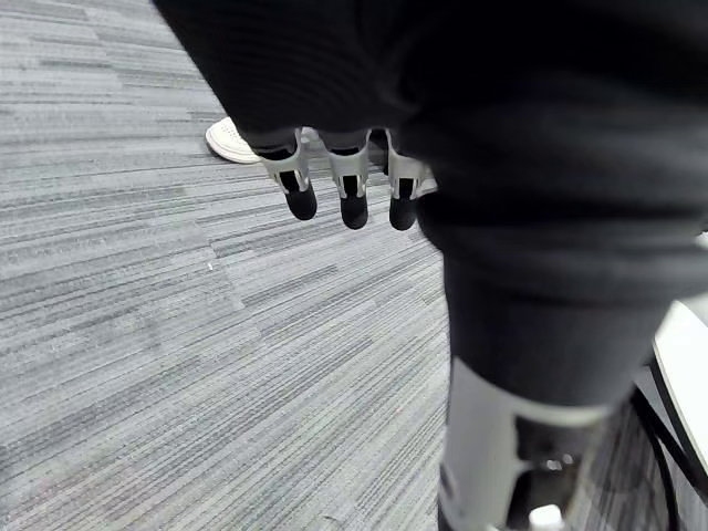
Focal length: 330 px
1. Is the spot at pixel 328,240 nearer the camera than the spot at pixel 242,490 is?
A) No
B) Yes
A)
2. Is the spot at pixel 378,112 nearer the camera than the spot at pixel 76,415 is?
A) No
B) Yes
B)
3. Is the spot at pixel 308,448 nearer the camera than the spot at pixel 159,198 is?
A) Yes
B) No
A)
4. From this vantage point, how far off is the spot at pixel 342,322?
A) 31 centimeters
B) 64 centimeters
B)
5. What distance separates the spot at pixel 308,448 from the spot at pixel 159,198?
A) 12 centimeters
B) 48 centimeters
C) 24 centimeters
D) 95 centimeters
B)
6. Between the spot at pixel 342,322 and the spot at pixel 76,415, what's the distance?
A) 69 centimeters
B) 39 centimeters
B)
